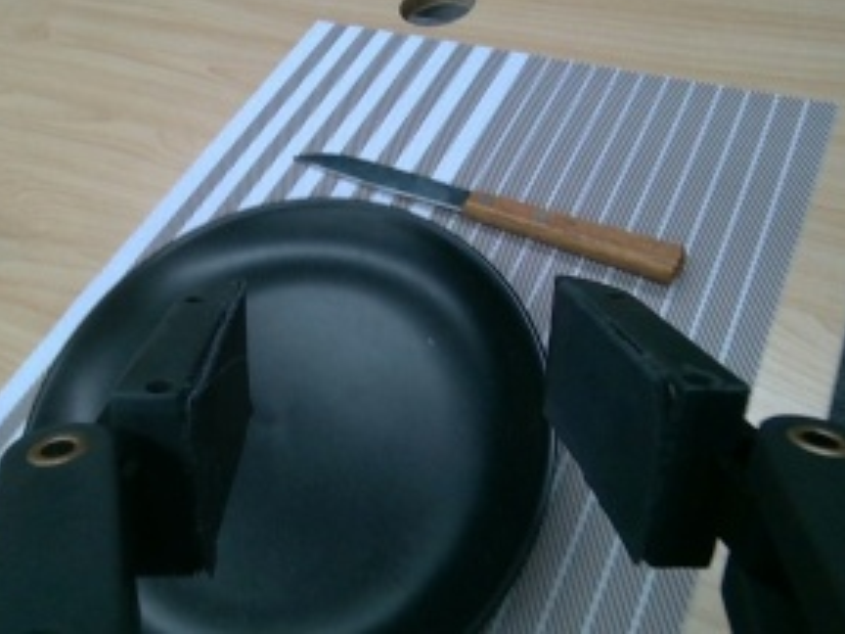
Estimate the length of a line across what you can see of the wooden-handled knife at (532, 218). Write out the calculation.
Actual size ~ 17.7 cm
Endpoints: (344, 155), (681, 268)
Size in the image = sqrt((681 - 344)**2 + (268 - 155)**2) = 355 px
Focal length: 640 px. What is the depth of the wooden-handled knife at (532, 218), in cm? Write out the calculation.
Depth = focal length * actual size / size in the image = 640 * 17.7 / 355 = 31.9 cm
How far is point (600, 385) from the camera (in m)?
0.082
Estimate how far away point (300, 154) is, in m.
0.363
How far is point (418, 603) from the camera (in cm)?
21.6
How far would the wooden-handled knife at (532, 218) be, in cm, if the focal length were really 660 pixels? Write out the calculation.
Depth = focal length * actual size / size in the image = 660 * 17.7 / 355 = 32.9 cm
